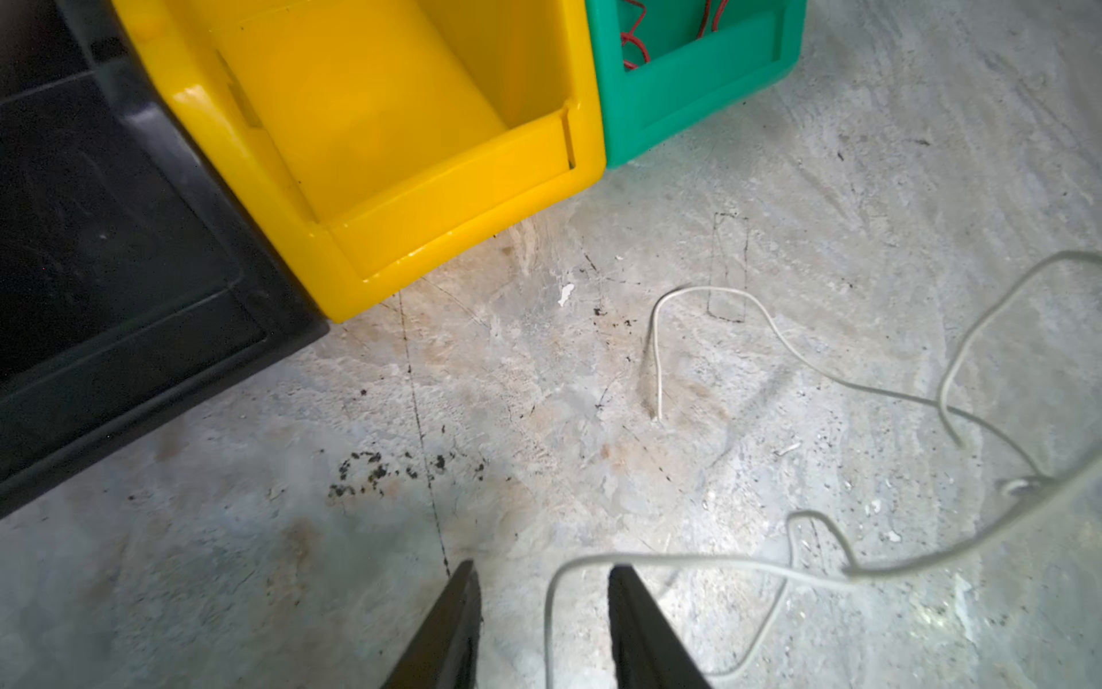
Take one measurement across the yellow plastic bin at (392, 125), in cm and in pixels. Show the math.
True span ≈ 12.5 cm
Edge pixels: (210, 161), (604, 161)
Span in pixels = 604 - 210 = 394 px
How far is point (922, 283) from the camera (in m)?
0.201
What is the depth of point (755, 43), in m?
0.175
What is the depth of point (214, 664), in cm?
12.5
